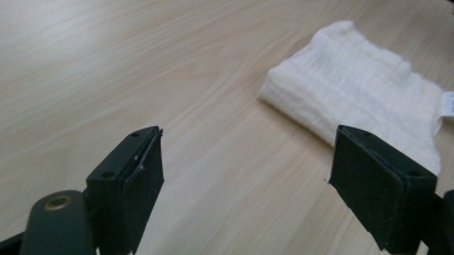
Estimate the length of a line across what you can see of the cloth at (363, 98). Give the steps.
Actual span ≈ 15.0 cm
Endpoints: (296, 53), (435, 147)
Span in pixels = √((435 − 296)² + (147 − 53)²) = 168 px
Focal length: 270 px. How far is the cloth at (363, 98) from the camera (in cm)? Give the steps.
Depth = focal length × actual span / span in pixels = 270 × 15.0 / 168 = 24.1 cm
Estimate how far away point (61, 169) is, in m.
0.17
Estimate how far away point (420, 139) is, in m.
0.23
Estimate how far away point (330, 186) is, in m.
0.20
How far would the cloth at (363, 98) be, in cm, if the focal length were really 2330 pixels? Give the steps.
Depth = focal length × actual span / span in pixels = 2330 × 15.0 / 168 = 208.0 cm
